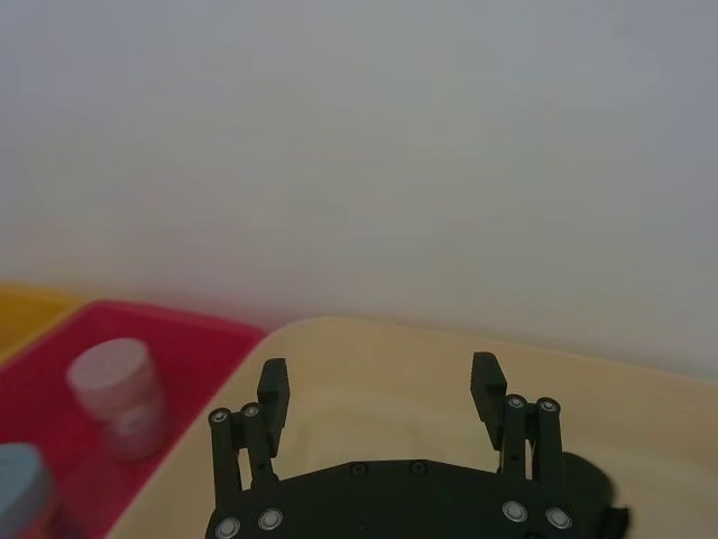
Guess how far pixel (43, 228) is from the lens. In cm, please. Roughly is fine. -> 44
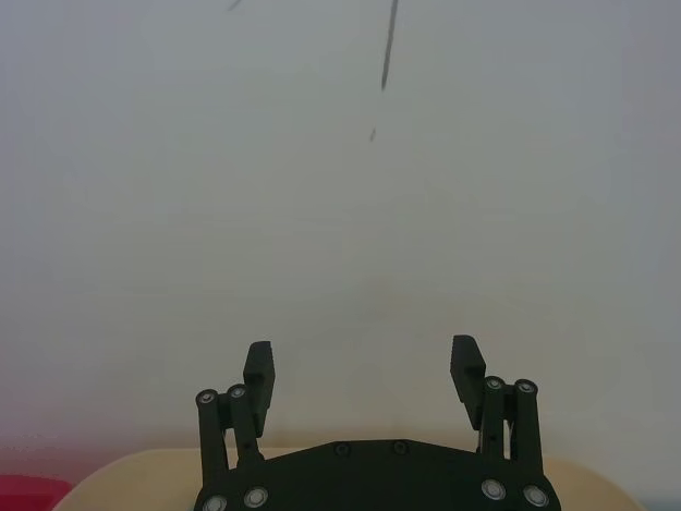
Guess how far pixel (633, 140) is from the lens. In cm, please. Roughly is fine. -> 19
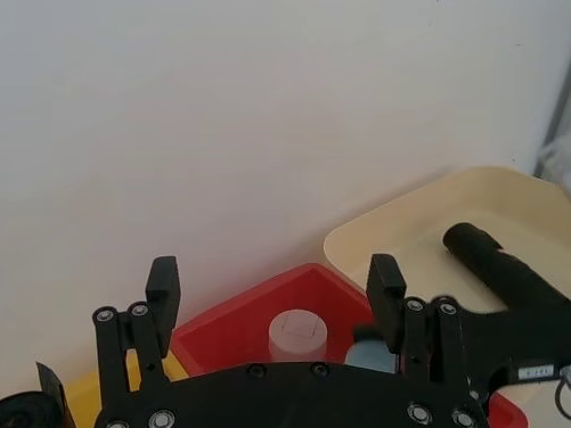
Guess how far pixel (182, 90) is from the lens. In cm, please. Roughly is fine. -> 35
